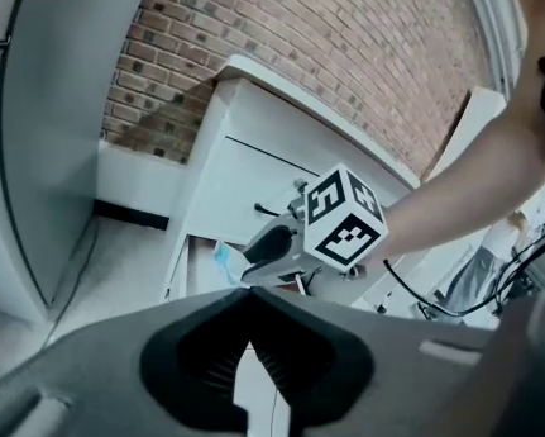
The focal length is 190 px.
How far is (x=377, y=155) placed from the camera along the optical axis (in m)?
0.275

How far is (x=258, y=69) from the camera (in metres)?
0.157

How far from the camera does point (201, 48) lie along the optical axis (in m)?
0.472

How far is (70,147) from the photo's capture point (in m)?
0.308

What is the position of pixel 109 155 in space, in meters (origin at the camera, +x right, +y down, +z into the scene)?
(-0.614, -0.229, 0.545)

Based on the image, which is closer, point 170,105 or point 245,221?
point 245,221

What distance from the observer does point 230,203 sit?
31.3 centimetres

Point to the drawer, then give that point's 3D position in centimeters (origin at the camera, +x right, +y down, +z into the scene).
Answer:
(177, 266), at (-19.7, 10.6, 37.3)

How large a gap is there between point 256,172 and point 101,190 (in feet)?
2.434

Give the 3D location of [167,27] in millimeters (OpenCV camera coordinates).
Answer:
(-323, -619, 383)

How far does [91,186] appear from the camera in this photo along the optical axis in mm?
546

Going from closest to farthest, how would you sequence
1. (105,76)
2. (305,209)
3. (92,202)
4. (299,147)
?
(305,209), (299,147), (105,76), (92,202)

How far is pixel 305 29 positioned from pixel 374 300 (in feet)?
4.970

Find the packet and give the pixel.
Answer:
(225,261)

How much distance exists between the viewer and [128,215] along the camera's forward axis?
697 millimetres

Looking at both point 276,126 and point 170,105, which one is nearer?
point 276,126

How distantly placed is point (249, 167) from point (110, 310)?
2.153 ft

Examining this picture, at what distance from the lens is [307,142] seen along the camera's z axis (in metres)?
0.286

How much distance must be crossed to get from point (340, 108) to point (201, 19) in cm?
67.8
